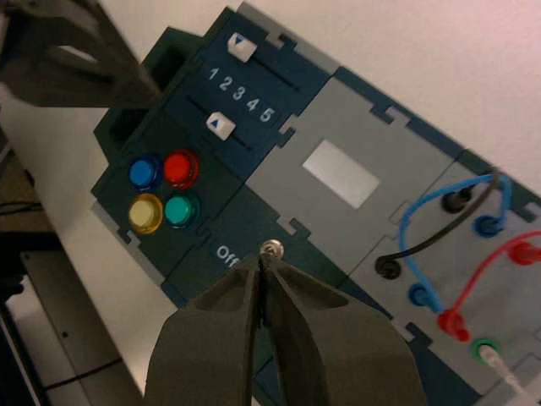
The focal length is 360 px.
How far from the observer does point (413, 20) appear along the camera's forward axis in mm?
332

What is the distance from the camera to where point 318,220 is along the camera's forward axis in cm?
25.2

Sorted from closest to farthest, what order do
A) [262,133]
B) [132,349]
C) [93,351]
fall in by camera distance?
[262,133], [132,349], [93,351]

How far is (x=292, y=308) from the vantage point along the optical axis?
0.092 meters

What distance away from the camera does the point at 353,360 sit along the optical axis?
7.1 centimetres

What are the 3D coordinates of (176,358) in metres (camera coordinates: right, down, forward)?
(-0.019, 0.030, 0.069)

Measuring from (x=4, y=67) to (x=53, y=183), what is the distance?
1.027 ft

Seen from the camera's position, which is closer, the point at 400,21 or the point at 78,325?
the point at 400,21

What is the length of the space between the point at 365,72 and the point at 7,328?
494 mm

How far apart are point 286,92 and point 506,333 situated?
0.206 metres

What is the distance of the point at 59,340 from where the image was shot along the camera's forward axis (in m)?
0.494

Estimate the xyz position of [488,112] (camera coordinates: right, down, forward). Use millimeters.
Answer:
(178, -75, 310)

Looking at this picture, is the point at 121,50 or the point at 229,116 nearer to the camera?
the point at 121,50

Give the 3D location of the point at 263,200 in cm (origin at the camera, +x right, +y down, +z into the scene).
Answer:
(-0.6, -0.2, 26.4)

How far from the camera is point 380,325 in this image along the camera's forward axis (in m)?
0.080

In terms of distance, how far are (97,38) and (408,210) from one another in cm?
20.1

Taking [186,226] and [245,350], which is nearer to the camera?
[245,350]

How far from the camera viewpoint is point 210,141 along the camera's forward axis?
28.0 centimetres

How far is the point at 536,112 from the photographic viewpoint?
30.1cm

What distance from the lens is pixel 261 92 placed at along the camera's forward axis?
0.271 metres

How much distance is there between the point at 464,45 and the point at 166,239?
30.0 cm

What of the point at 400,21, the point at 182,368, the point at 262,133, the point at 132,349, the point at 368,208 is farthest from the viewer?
the point at 132,349

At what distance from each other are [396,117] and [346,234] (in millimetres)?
84
